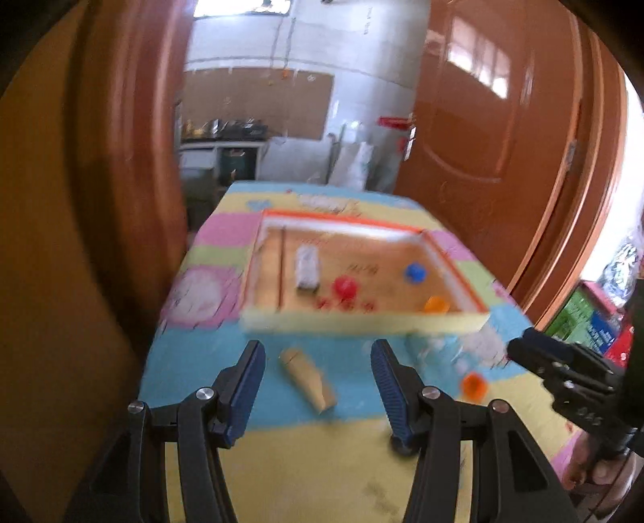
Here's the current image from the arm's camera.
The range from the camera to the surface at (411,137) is 100.8cm.
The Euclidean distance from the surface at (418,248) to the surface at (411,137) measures 91.6cm.
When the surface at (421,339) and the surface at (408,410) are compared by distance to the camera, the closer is the surface at (408,410).
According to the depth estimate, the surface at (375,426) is 17.2cm from the camera.
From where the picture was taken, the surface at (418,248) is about 42.4cm away.
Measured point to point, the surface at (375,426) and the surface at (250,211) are 41.7cm apart.
